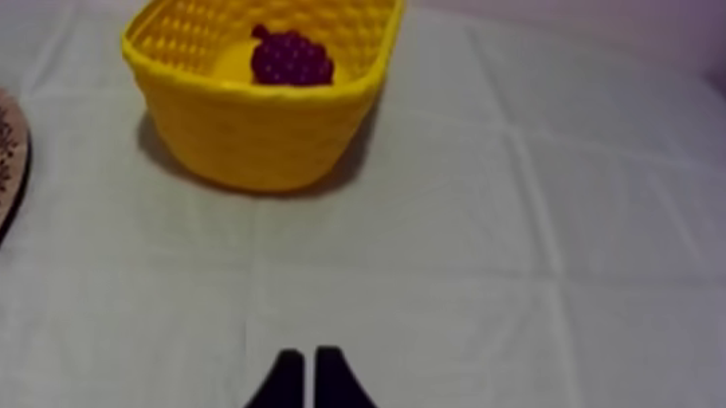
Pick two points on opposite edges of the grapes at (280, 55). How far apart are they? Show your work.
Physical span ≈ 6.5 cm
Edge pixels: (252, 54), (329, 58)
Span in pixels = √((329 − 252)² + (58 − 54)²) = 77 px
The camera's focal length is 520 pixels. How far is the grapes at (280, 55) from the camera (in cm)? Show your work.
Distance = focal length × physical span / span in pixels = 520 × 6.5 / 77 = 43.9 cm
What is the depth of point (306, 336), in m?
0.32
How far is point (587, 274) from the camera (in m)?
0.36
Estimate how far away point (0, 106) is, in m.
0.39
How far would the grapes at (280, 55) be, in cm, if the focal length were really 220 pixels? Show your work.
Distance = focal length × physical span / span in pixels = 220 × 6.5 / 77 = 18.6 cm
